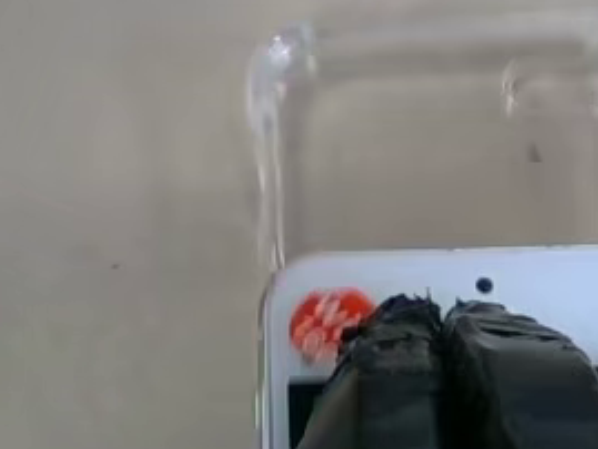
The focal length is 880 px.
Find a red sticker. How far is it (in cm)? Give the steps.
Location: (327, 321)
Edges: (298, 353), (350, 287)
Span in pixels = sqrt((350 - 298)**2 + (353 - 287)**2) = 84 px
Physical span ~ 1.0 cm
Depth = focal length * physical span / span in pixels = 880 * 1.0 / 84 = 10.5 cm
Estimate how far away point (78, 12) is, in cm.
13.3
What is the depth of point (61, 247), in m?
0.123
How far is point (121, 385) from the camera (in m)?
0.116
